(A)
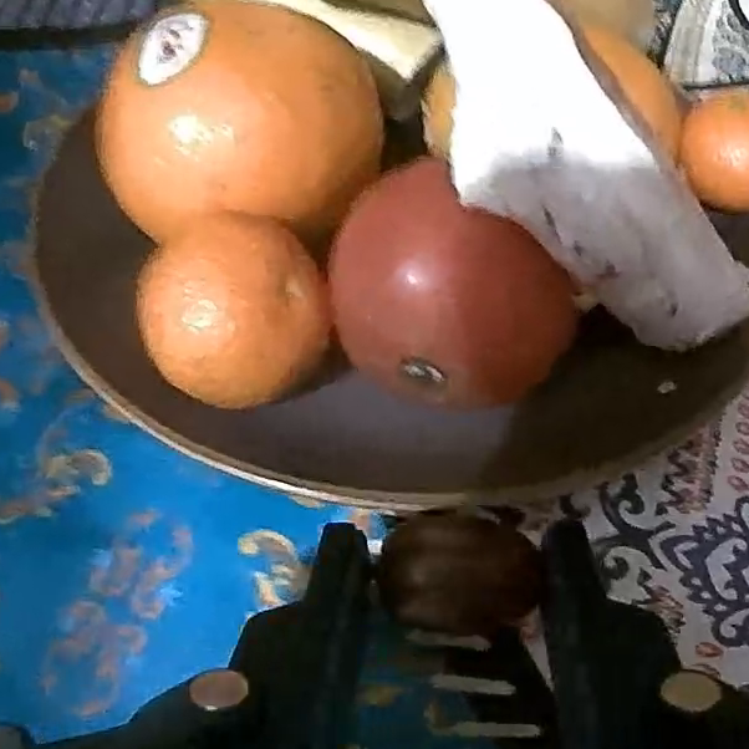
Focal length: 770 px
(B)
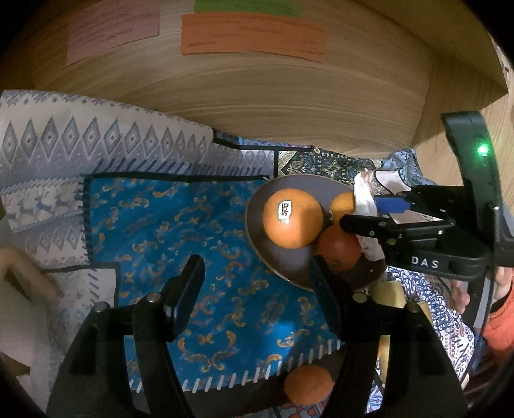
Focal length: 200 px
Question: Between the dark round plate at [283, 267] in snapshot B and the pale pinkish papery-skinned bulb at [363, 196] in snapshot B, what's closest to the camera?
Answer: It looks like the pale pinkish papery-skinned bulb is nearer.

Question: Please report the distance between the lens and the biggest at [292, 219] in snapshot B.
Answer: I'd say 0.187 metres.

